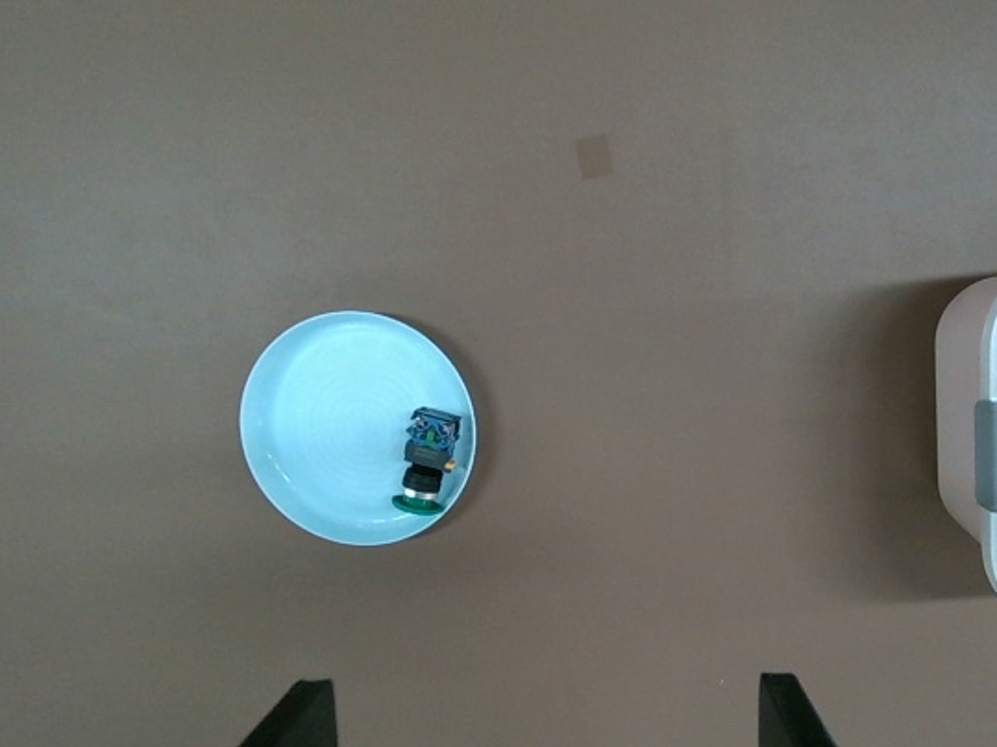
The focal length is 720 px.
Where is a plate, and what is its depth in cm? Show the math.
Location: (335, 391)
Edges: (241, 428), (474, 428)
Apparent span = 474 − 241 = 233 px
Real span ≈ 18.3 cm
Depth = focal length × real span / apparent span = 720 × 18.3 / 233 = 56.5 cm
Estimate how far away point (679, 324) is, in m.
0.548
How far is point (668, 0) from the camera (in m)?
0.509
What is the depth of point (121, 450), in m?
0.581
